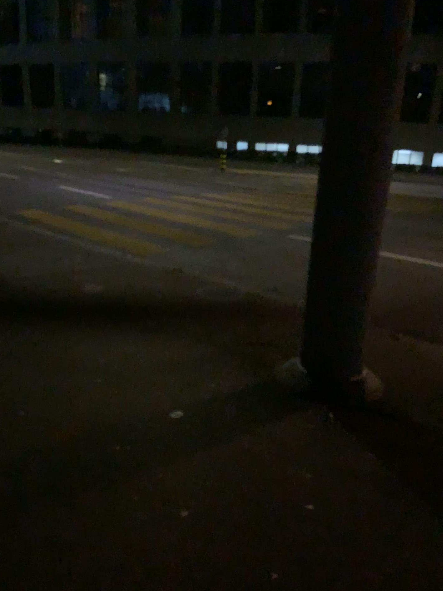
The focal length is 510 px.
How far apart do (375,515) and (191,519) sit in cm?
75

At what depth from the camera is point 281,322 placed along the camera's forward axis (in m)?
4.37

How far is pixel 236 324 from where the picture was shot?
14.0 feet

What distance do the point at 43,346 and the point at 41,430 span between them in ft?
3.92

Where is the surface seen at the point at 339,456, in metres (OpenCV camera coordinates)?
(0.58, 0.78, 2.47)

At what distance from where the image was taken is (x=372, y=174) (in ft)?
8.89

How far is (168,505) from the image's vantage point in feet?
6.91

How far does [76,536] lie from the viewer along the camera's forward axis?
192 centimetres

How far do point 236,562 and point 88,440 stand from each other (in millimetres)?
1042

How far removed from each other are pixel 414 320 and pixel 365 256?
7.32 ft

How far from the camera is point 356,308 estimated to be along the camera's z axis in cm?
297

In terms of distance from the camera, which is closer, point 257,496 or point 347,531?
point 347,531

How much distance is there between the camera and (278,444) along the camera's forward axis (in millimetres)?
2567

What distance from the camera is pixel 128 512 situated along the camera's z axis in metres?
2.05

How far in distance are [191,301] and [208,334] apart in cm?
84

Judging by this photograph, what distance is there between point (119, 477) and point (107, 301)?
2.64 m

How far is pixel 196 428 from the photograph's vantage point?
2694mm

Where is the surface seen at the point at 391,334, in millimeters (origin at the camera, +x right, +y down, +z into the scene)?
(1454, 331, 4328)

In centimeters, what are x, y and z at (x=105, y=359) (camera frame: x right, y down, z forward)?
(-80, 45, 350)
